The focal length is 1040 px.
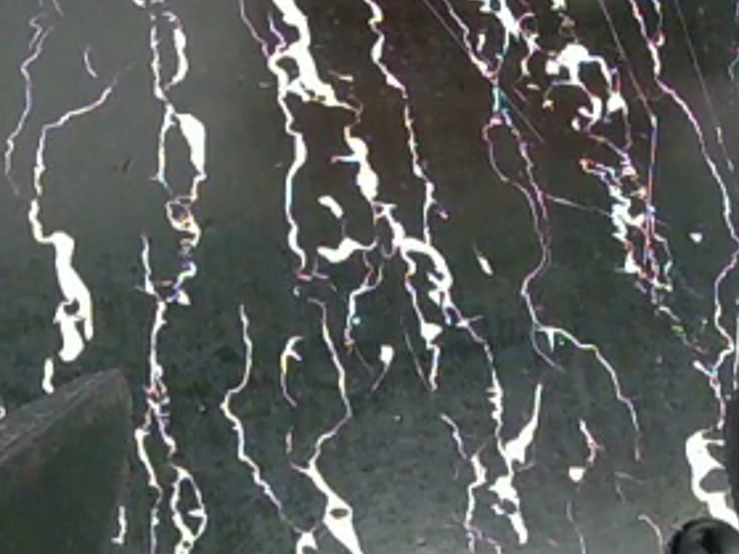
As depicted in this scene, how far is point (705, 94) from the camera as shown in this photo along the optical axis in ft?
1.605

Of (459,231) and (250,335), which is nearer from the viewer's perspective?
(250,335)

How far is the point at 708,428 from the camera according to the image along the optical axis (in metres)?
0.430

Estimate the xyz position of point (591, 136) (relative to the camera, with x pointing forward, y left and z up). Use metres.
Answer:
(0.471, -0.103, 0.065)

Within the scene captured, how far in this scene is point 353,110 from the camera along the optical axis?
457 millimetres

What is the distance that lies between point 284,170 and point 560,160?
0.408 ft

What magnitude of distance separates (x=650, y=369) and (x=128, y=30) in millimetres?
268

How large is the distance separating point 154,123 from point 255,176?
1.88 inches

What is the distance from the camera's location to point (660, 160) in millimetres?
473

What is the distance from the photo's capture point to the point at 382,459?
0.406 m

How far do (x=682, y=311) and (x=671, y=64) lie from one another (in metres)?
0.127

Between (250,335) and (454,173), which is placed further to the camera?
(454,173)

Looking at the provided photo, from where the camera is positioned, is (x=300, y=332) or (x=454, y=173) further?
(x=454, y=173)

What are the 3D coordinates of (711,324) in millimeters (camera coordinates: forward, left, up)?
(447, -151, -21)

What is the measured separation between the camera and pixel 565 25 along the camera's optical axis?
0.490 meters

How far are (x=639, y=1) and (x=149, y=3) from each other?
0.771 ft

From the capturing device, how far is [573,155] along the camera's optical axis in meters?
0.466

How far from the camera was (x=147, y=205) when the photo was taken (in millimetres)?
427

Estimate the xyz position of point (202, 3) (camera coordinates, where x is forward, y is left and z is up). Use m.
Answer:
(0.463, 0.074, 0.122)

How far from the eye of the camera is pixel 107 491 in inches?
5.70

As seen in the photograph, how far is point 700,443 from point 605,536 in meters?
0.059
